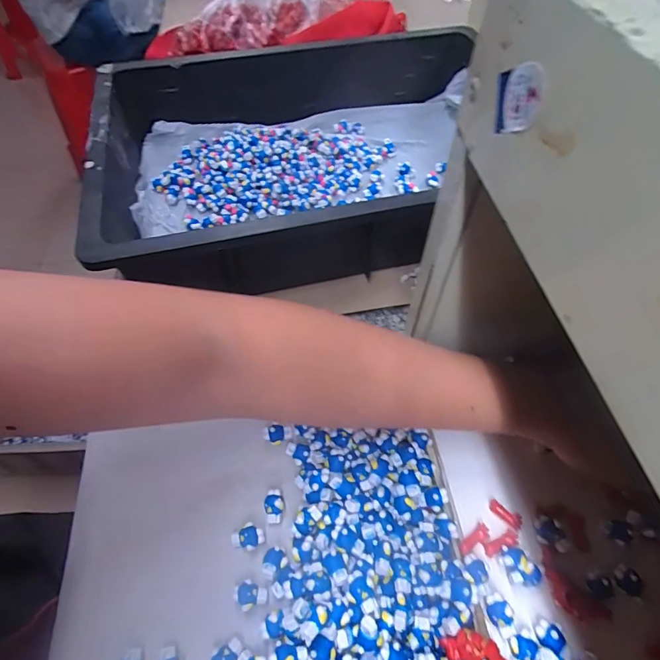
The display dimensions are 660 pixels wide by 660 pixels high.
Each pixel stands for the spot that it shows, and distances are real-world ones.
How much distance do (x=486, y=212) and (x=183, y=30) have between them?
0.633 m

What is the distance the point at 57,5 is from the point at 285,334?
1.285 meters

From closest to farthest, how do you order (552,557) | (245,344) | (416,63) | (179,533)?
(245,344) < (552,557) < (179,533) < (416,63)

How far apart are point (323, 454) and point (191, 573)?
0.383 feet

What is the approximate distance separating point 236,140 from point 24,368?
0.388 m

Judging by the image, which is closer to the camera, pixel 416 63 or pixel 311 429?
pixel 311 429

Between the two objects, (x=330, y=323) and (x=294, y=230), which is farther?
(x=294, y=230)

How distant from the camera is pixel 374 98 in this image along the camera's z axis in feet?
1.795

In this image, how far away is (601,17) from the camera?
10.6 cm

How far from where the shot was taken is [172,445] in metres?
0.321

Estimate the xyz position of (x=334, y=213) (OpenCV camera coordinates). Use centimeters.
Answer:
(0.3, -9.2, 33.2)

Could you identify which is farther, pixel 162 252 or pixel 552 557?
pixel 162 252

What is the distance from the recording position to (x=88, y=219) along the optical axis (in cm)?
32.4

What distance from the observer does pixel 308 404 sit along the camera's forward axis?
258mm

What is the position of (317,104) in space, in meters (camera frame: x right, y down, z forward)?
(-0.016, -0.287, 0.536)

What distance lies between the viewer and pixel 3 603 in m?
0.348

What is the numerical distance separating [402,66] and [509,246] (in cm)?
40.7

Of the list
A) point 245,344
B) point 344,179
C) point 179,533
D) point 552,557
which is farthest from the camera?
point 344,179

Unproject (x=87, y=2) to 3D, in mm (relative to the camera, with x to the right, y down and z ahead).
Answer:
(-575, -776, 997)

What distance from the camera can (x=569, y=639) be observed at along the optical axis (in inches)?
9.57

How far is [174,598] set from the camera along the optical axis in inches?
10.71

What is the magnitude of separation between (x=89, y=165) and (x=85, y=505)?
0.277 meters

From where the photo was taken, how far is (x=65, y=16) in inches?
41.27
